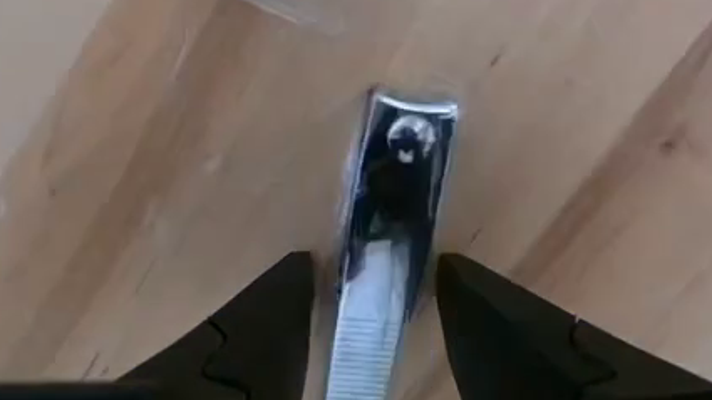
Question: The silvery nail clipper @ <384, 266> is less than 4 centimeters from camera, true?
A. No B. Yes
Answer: A. No

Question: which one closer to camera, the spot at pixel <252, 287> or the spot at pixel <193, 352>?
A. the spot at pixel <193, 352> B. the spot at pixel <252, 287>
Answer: A. the spot at pixel <193, 352>

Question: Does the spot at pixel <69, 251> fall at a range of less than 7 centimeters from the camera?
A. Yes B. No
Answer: B. No

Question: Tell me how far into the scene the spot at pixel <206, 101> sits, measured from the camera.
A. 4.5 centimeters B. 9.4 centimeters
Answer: B. 9.4 centimeters

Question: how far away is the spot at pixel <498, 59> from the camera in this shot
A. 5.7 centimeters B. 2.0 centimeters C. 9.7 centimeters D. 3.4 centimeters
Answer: C. 9.7 centimeters

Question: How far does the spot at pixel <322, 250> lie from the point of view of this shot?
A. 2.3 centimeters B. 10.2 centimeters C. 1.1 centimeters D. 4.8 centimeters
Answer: B. 10.2 centimeters

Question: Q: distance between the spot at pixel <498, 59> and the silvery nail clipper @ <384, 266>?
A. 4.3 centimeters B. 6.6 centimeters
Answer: A. 4.3 centimeters

